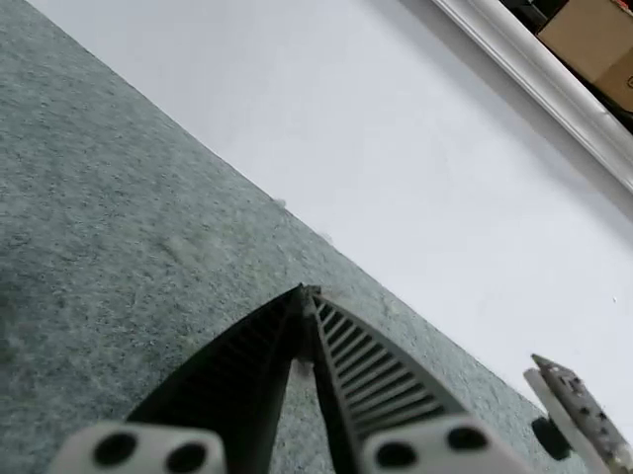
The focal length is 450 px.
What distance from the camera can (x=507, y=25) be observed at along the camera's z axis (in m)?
0.37

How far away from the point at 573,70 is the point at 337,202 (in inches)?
9.48

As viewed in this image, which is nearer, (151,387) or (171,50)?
(151,387)

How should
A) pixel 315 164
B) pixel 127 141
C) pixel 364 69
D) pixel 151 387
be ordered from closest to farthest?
1. pixel 151 387
2. pixel 127 141
3. pixel 364 69
4. pixel 315 164

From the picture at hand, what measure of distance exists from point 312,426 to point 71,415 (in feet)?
0.47

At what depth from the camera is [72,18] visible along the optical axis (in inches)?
16.84

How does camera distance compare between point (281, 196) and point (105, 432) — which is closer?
point (105, 432)

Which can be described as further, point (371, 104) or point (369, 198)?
point (369, 198)

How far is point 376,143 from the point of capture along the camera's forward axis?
0.44 m

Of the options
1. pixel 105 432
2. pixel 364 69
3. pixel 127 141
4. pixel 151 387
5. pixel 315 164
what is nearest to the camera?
pixel 105 432

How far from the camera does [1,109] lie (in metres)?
0.30

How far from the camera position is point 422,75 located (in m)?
0.41

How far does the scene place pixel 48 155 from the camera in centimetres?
30.3

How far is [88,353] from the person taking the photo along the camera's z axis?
0.732 ft

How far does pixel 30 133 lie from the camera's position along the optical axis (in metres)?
0.31

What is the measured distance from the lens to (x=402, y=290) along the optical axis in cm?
50.2

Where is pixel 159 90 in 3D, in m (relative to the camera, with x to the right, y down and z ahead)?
(-0.154, -0.146, 0.443)

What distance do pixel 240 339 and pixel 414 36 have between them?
1.203 feet

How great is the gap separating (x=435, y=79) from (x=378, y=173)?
0.10 meters

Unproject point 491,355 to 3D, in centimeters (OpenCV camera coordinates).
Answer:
(20.5, 13.9, 52.3)

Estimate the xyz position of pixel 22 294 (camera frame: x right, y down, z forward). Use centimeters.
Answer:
(-14.6, 2.9, 22.2)

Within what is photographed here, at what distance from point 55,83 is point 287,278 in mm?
249

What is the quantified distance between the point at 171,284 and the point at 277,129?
21.3 centimetres
